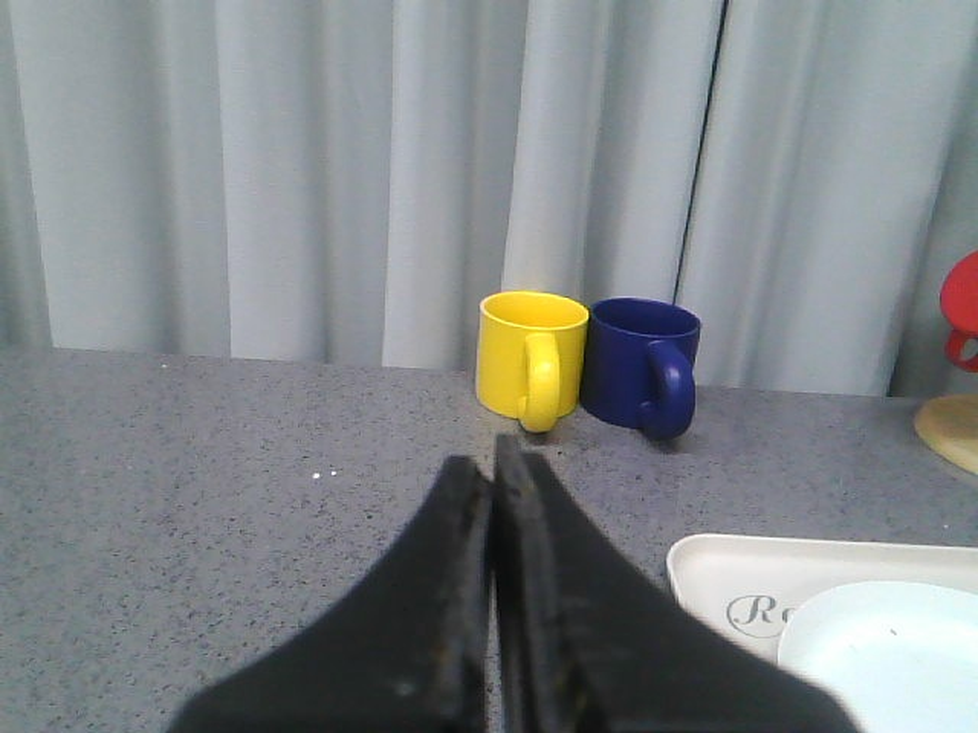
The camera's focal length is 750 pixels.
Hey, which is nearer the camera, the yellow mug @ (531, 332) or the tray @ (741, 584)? tray
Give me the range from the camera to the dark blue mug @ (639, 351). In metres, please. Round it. 0.57
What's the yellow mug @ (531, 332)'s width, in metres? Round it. 0.09
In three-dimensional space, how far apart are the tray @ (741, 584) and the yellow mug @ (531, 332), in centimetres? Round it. 23
